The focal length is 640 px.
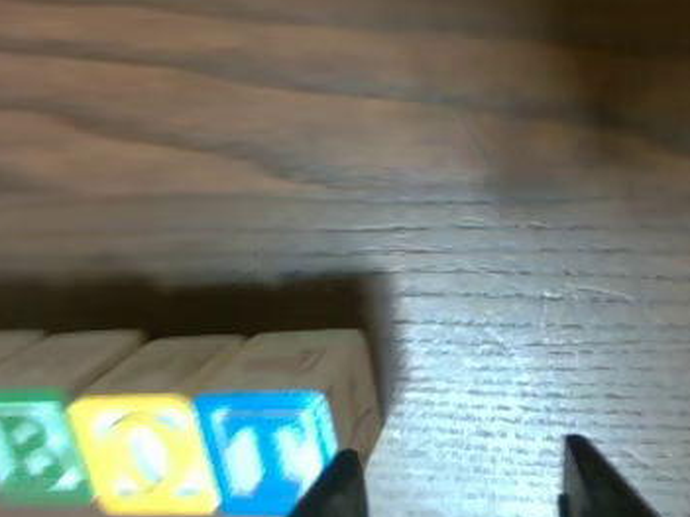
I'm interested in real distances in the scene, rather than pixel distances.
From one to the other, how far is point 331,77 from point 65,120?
0.067 metres

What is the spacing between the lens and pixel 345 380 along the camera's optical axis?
5.53 inches

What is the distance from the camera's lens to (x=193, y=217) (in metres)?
0.160

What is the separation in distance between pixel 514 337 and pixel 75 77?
4.63 inches

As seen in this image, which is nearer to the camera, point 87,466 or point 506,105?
point 506,105

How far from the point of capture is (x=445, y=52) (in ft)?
0.424

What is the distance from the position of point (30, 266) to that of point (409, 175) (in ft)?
0.345

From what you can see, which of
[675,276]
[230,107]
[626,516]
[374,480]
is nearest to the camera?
[626,516]

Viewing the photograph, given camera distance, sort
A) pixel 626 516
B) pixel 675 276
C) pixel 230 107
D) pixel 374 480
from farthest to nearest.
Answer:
pixel 374 480
pixel 230 107
pixel 675 276
pixel 626 516

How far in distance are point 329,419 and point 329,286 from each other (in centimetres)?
3.5

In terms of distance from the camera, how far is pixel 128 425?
14.6cm

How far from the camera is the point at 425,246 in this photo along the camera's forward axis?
0.472 ft

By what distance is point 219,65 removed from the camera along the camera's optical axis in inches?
5.74

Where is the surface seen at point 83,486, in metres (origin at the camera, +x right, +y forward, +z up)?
(-0.059, 0.157, -0.053)

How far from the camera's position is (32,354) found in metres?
0.171

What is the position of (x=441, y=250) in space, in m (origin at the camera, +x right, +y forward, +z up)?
(0.022, 0.143, 0.002)

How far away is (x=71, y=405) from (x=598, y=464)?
11.6cm

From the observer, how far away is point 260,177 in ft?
0.497

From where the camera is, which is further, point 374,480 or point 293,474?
point 374,480

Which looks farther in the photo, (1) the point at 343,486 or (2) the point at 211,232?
(2) the point at 211,232

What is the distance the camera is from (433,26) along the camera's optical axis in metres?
0.128

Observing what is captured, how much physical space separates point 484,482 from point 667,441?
46 mm

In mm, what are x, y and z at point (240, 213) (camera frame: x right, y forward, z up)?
(-24, 156, 11)
